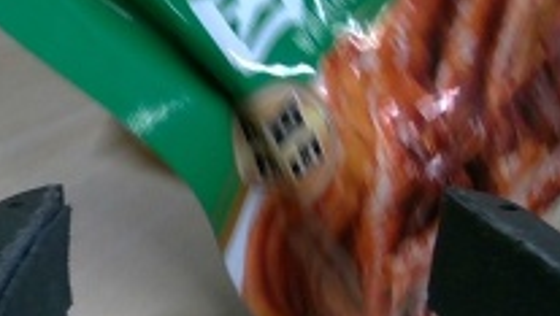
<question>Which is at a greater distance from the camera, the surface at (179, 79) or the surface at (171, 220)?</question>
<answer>the surface at (171, 220)</answer>
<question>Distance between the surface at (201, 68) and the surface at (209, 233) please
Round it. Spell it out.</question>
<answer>eight centimetres</answer>
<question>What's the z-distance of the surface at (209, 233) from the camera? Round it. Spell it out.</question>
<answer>seventeen centimetres</answer>
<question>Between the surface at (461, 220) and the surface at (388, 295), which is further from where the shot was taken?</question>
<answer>the surface at (388, 295)</answer>
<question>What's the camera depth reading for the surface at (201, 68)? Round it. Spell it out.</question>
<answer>ten centimetres</answer>
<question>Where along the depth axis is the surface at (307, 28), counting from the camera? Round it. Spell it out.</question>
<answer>eleven centimetres</answer>
